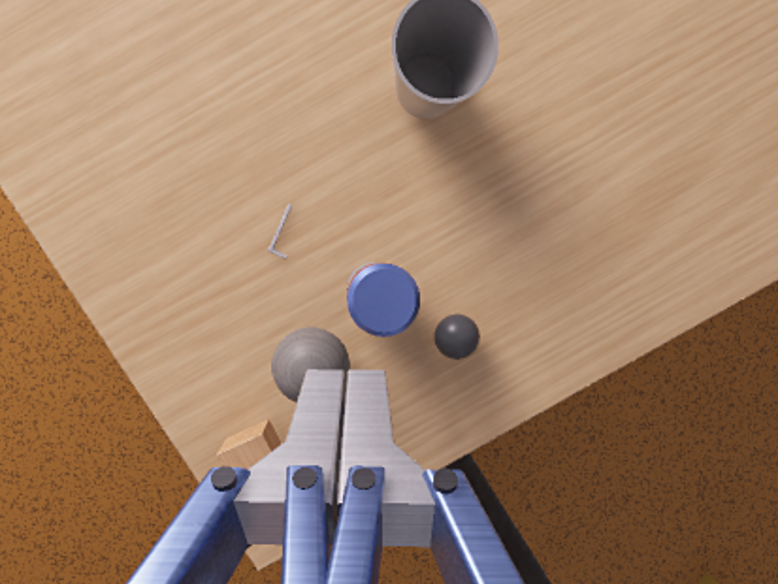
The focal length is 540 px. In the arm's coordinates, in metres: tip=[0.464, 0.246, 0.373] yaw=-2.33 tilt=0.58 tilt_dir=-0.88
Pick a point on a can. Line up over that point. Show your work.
Can: at (383, 298)
Where the gripper would land: (346, 290)
Error right in the image ≈ 0.026 m
Error up in the image ≈ 0.003 m
Image right, in the arm's axes = (cos(yaw), sin(yaw)) = (cos(-2.33), sin(-2.33)) = (-0.688, -0.725)
Image up, in the arm's axes = (-sin(yaw), cos(yaw)) = (0.725, -0.688)
Move = error right * image right + error up * image up = 0.026 * (-0.688, -0.725) + 0.003 * (0.725, -0.688) = (-0.016, -0.021) m
Target = tip + move = (0.464, 0.246) + (-0.016, -0.021) = (0.448, 0.225) m
Length of the move = sqrt((-0.016)^2 + (-0.021)^2) = 0.026 m
Lined up already (within 0.02 m)? 0.026 >= 0.02, so no
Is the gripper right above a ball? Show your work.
Ball: at (304, 356)
Where the gripper would land: (346, 290)
Error right in the image ≈ -0.036 m
Error up in the image ≈ -0.052 m
Image right, in the arm's axes = (cos(yaw), sin(yaw)) = (cos(-2.33), sin(-2.33)) = (-0.688, -0.725)
Image up, in the arm's axes = (-sin(yaw), cos(yaw)) = (0.725, -0.688)
Move = error right * image right + error up * image up = -0.036 * (-0.688, -0.725) + (-0.052) * (0.725, -0.688) = (-0.013, 0.062) m
Target = tip + move = (0.464, 0.246) + (-0.013, 0.062) = (0.451, 0.308) m
Length of the move = sqrt((-0.013)^2 + 0.062^2) = 0.063 m
Lined up (within 0.02 m)? 0.063 >= 0.02, so no
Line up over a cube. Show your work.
Cube: at (249, 445)
Where the gripper would land: (346, 290)
Error right in the image ≈ -0.088 m
Error up in the image ≈ -0.137 m
Image right, in the arm's axes = (cos(yaw), sin(yaw)) = (cos(-2.33), sin(-2.33)) = (-0.688, -0.725)
Image up, in the arm's axes = (-sin(yaw), cos(yaw)) = (0.725, -0.688)
Move = error right * image right + error up * image up = -0.088 * (-0.688, -0.725) + (-0.137) * (0.725, -0.688) = (-0.039, 0.158) m
Target = tip + move = (0.464, 0.246) + (-0.039, 0.158) = (0.425, 0.404) m
Length of the move = sqrt((-0.039)^2 + 0.158^2) = 0.163 m
Lined up already (within 0.02 m)? 0.163 >= 0.02, so no
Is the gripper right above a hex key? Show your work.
Hex key: at (279, 232)
Where the gripper would land: (346, 290)
Error right in the image ≈ -0.062 m
Error up in the image ≈ 0.053 m
Image right, in the arm's axes = (cos(yaw), sin(yaw)) = (cos(-2.33), sin(-2.33)) = (-0.688, -0.725)
Image up, in the arm's axes = (-sin(yaw), cos(yaw)) = (0.725, -0.688)
Move = error right * image right + error up * image up = -0.062 * (-0.688, -0.725) + 0.053 * (0.725, -0.688) = (0.081, 0.008) m
Target = tip + move = (0.464, 0.246) + (0.081, 0.008) = (0.545, 0.254) m
Length of the move = sqrt(0.081^2 + 0.008^2) = 0.081 m
Lined up (within 0.02 m)? 0.081 >= 0.02, so no
